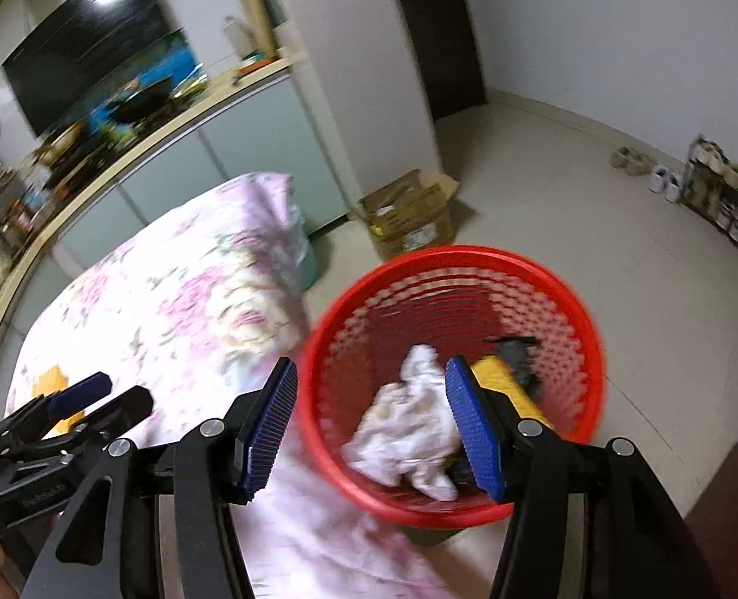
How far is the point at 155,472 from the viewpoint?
0.209 ft

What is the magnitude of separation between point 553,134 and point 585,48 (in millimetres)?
554

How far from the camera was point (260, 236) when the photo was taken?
35.9 centimetres

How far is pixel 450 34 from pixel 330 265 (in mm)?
1675

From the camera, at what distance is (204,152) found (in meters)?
0.984

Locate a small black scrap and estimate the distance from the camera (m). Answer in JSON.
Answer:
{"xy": [516, 353], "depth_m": 0.244}

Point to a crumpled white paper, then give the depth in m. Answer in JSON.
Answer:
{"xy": [407, 426], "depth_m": 0.219}

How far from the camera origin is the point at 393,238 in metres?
1.053

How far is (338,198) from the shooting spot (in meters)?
1.368

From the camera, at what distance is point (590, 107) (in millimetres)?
1298

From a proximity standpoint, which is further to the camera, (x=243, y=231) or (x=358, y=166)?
(x=358, y=166)

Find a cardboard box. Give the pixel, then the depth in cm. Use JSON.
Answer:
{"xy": [413, 215], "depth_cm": 103.4}

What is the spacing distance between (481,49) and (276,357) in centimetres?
236.9

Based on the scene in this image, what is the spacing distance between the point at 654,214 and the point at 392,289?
1365mm

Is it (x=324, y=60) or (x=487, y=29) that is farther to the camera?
(x=487, y=29)

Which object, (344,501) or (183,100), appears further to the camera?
(183,100)

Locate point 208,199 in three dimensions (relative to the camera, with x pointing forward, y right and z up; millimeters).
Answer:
(456, -249, 152)

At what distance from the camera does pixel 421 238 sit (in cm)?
109.8

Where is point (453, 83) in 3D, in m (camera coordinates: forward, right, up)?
(1.791, 0.552, 1.401)

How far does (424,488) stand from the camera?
0.685ft
